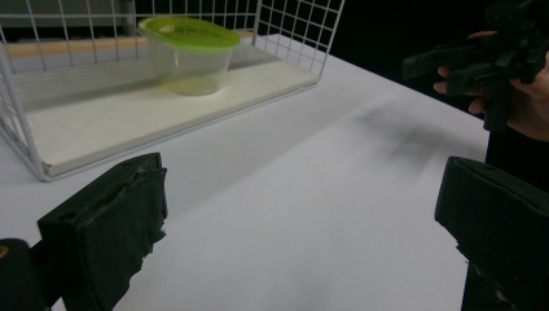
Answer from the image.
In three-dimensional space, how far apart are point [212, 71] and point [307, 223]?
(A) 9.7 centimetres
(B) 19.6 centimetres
B
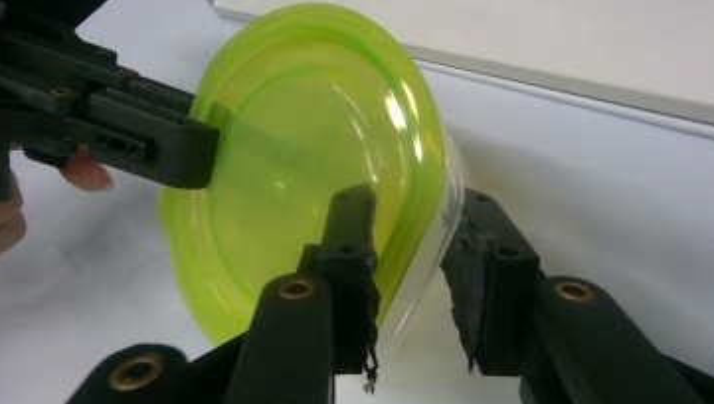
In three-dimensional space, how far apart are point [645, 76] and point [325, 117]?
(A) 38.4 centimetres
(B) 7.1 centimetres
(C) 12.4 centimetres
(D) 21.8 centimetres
C
